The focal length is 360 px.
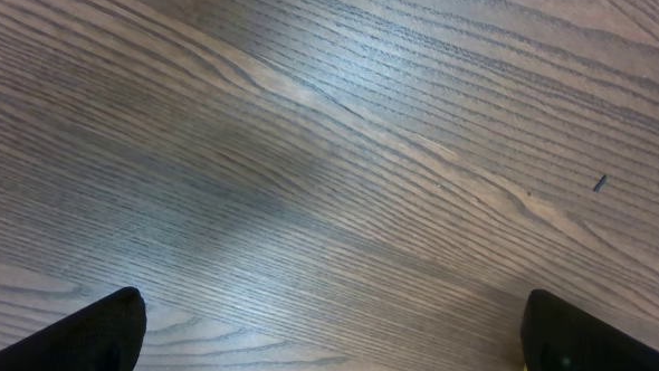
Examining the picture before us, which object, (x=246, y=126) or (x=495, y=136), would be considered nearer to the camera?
(x=246, y=126)

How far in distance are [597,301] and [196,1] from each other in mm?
360

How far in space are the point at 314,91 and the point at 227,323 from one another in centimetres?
15.9

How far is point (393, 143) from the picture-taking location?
0.723 feet

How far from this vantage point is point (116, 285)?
21.7 cm

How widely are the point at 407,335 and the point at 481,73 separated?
0.623 ft

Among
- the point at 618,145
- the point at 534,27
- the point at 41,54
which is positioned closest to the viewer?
the point at 41,54

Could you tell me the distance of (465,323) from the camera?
0.905ft

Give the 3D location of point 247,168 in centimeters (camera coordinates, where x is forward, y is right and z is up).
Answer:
(20.9, -4.7, 1.0)

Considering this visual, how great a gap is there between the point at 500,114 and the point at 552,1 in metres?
0.07

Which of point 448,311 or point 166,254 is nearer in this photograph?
point 166,254

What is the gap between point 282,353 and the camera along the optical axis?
254mm

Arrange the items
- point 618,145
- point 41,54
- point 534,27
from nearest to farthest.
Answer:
point 41,54 → point 534,27 → point 618,145

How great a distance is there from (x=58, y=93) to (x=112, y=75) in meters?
0.03

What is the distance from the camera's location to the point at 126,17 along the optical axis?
0.17 meters

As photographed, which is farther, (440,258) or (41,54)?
(440,258)

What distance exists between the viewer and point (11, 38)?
0.17 meters

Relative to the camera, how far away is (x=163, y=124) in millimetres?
193

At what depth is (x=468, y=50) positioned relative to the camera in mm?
212

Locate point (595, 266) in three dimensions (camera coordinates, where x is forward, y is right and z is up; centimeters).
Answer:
(28.3, 20.9, -6.4)

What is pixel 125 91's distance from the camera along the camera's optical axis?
0.18m

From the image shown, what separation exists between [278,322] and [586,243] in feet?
0.78

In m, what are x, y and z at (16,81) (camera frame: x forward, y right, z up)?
(0.175, -0.153, 0.051)
